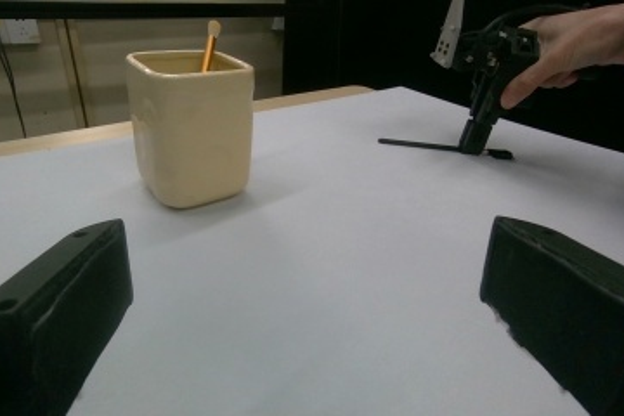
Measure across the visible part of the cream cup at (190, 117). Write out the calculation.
Actual size ~ 13.6 cm
Edge pixels: (190, 51), (190, 207)
Apparent size = 207 - 51 = 156 px
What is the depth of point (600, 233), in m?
0.324
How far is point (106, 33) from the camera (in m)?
1.325
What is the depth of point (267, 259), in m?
0.267
